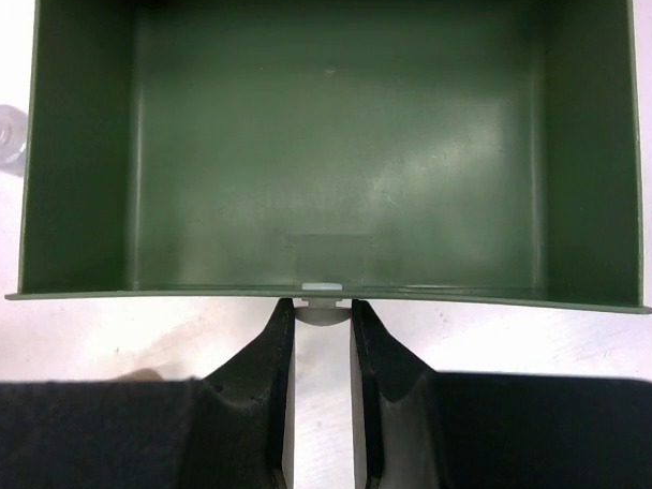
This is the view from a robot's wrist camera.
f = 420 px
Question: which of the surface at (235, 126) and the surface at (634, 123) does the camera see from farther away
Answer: the surface at (235, 126)

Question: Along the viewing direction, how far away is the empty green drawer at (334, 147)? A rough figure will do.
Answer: 18 cm

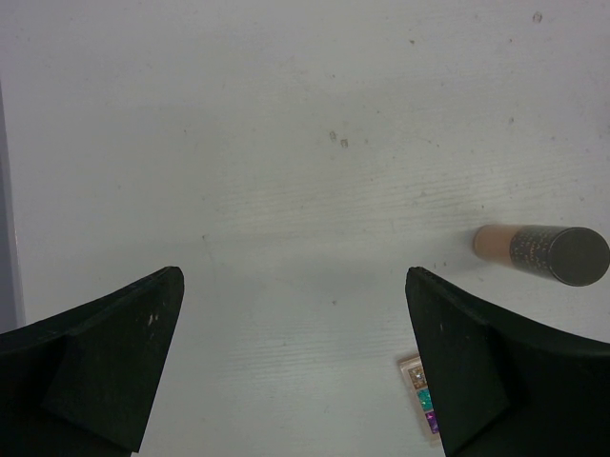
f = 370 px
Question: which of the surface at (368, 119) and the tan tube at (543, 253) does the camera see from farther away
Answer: the surface at (368, 119)

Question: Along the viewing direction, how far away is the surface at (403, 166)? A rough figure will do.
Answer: 30 cm

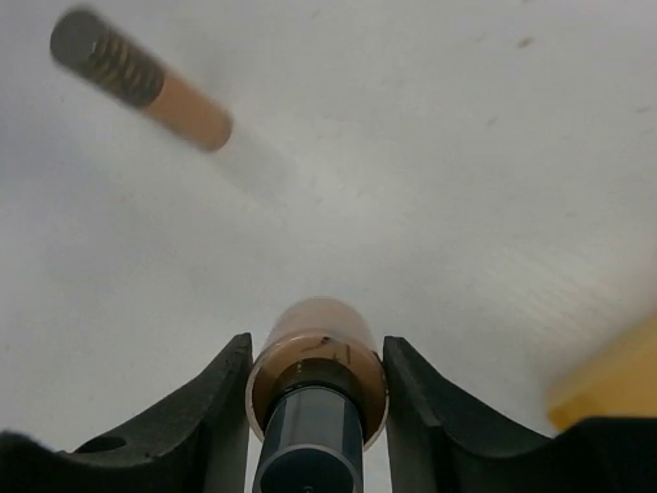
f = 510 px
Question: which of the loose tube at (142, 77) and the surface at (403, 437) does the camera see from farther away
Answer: the loose tube at (142, 77)

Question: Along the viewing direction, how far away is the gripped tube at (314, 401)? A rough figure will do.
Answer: 11 cm

